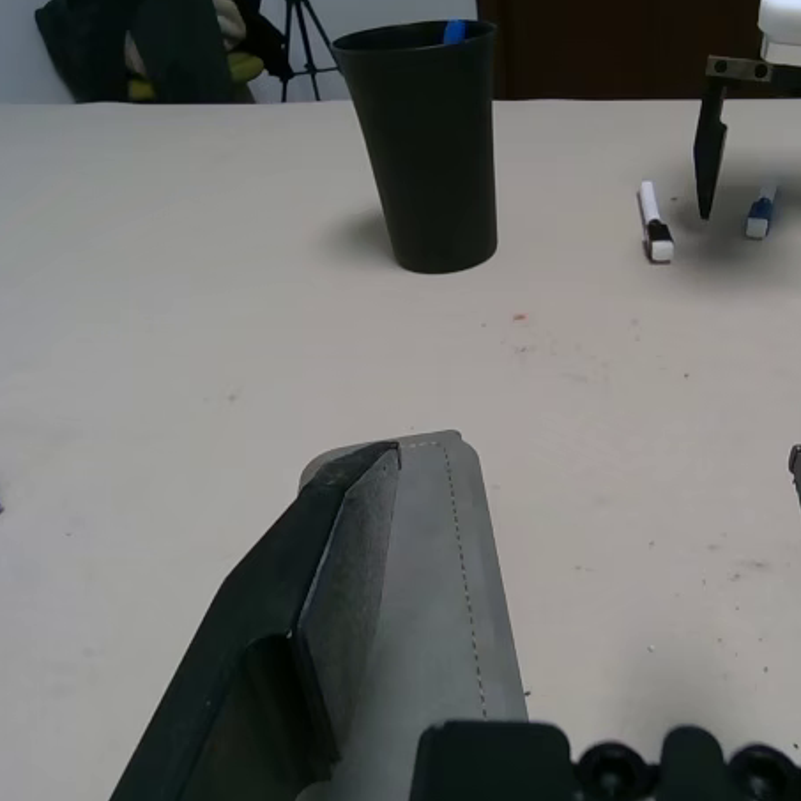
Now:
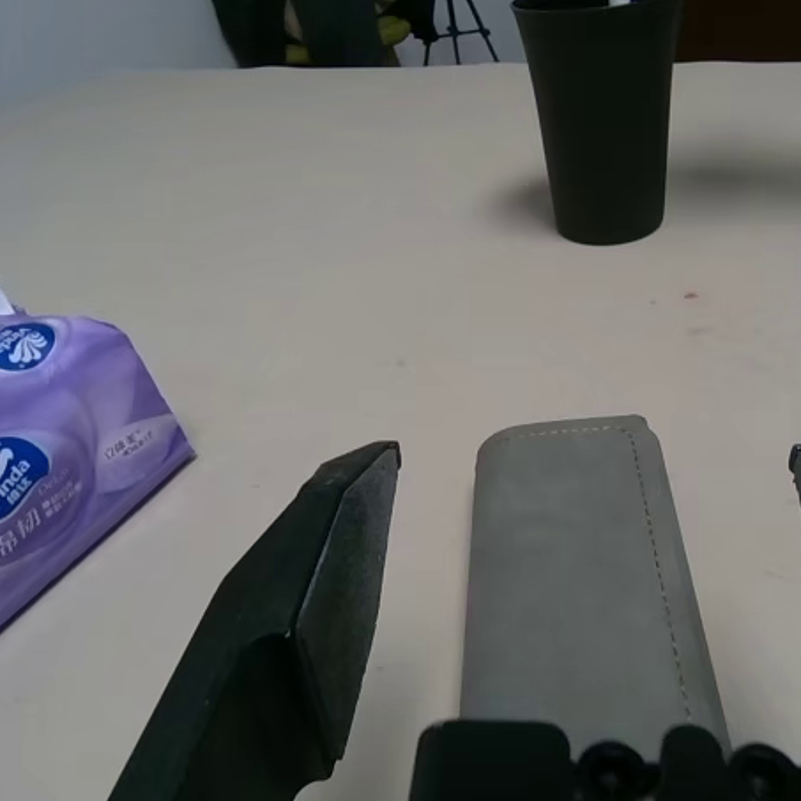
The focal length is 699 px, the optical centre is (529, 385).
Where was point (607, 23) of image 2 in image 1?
[426, 64]
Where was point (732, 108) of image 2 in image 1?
[566, 143]
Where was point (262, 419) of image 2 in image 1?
[80, 464]
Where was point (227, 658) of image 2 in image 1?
on the gripper
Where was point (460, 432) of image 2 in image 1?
[290, 461]
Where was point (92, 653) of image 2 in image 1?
out of view
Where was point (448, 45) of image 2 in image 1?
[306, 82]
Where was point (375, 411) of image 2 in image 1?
[203, 447]
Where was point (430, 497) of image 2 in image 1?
[257, 527]
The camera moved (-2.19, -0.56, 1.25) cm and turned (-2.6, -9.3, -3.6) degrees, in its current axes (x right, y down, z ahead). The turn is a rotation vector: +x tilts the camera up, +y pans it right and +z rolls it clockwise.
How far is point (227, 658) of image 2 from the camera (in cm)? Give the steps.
Same point in image 1: it moves with the camera, so can't triangulate
Depth ~ 7.1 cm
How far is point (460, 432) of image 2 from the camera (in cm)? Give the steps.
Same point in image 1: (290, 461)
Lens distortion: small
With the camera's turn undone = (290, 461) rotated by (2.6, 9.3, 3.6) degrees = (409, 416)
Parallax in x = 409 - 460 = -51 px
Pixels from centre = 409 - 529 = -120 px
Depth = (focal length * move right - pixels from centre * move ahead) / parallax = (699 * (-2.19) - (-120) * 1.25) / (-51) = (-1530.81 - (-150)) / (-51) = -1380.81 / (-51) = 27.1 cm
